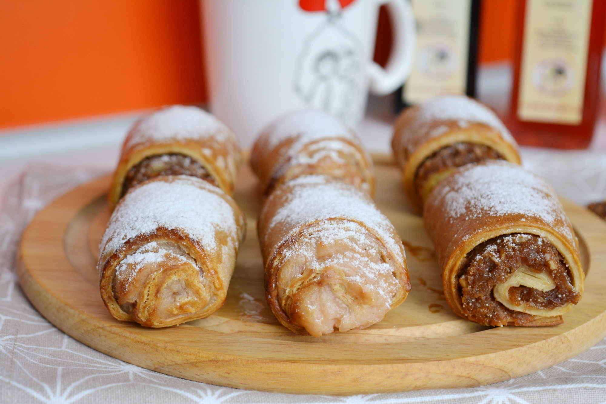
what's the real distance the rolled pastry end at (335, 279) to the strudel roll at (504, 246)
Close to 0.071 m.
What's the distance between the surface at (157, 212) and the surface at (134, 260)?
Just about 0.025 m.
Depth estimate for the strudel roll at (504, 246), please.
The depth is 0.368 m.
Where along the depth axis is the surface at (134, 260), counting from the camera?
The surface at (134, 260) sits about 0.360 m away.
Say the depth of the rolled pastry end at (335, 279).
The rolled pastry end at (335, 279) sits about 0.353 m away.
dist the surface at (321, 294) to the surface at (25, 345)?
I'd say 0.119 m.
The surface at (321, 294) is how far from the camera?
About 0.356 m.
